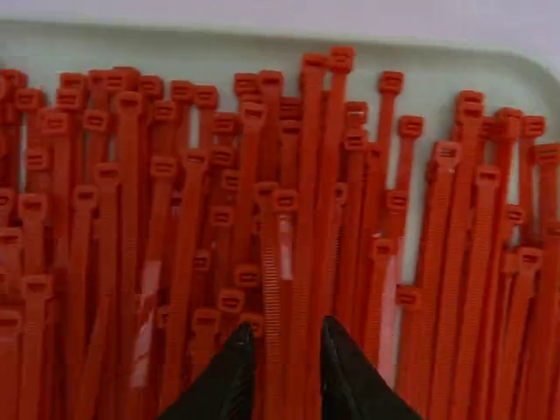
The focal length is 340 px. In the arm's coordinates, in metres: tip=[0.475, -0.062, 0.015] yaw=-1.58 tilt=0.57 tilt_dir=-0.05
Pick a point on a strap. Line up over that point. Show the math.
Strap: pixel (469, 111)
Spot straight below the gripper: (287, 319)
Gap right in the image ~ 0.071 m
Gap up in the image ~ 0.077 m
Image right, in the arm's axes = (cos(yaw), sin(yaw)) = (cos(-1.58), sin(-1.58)) = (-0.009, -1.000)
Image up, in the arm's axes = (-sin(yaw), cos(yaw)) = (1.000, -0.009)
Move = gap right * image right + gap up * image up = 0.071 * (-0.009, -1.000) + 0.077 * (1.000, -0.009) = (0.076, -0.072) m
New position = tip + move = (0.475, -0.062) + (0.076, -0.072) = (0.551, -0.134) m
Distance to move = sqrt(0.076**2 + (-0.072)**2) = 0.105 m
Lined up before the move (within 0.02 m)? 0.105 >= 0.02, so no
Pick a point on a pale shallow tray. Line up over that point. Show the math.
Pale shallow tray: pixel (45, 50)
Spot straight below the gripper: (287, 319)
Gap right in the image ~ -0.093 m
Gap up in the image ~ 0.102 m
Image right, in the arm's axes = (cos(yaw), sin(yaw)) = (cos(-1.58), sin(-1.58)) = (-0.009, -1.000)
Image up, in the arm's axes = (-sin(yaw), cos(yaw)) = (1.000, -0.009)
Move = gap right * image right + gap up * image up = -0.093 * (-0.009, -1.000) + 0.102 * (1.000, -0.009) = (0.103, 0.092) m
New position = tip + move = (0.475, -0.062) + (0.103, 0.092) = (0.578, 0.030) m
Distance to move = sqrt(0.103**2 + 0.092**2) = 0.138 m
Lined up before the move (within 0.02 m)? 0.138 >= 0.02, so no
